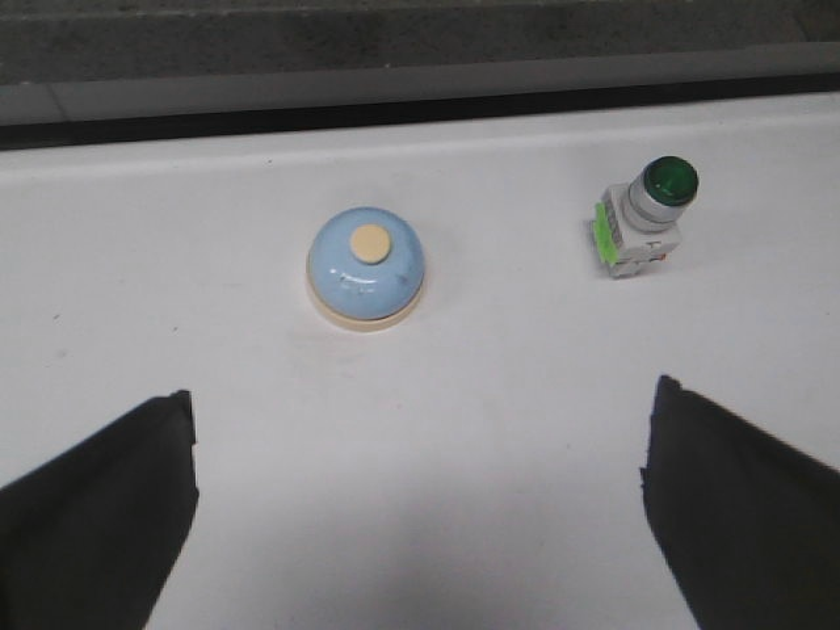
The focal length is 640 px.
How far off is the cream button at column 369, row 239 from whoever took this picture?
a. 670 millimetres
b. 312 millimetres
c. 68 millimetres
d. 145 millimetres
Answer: b. 312 millimetres
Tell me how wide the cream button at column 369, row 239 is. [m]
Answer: 0.019 metres
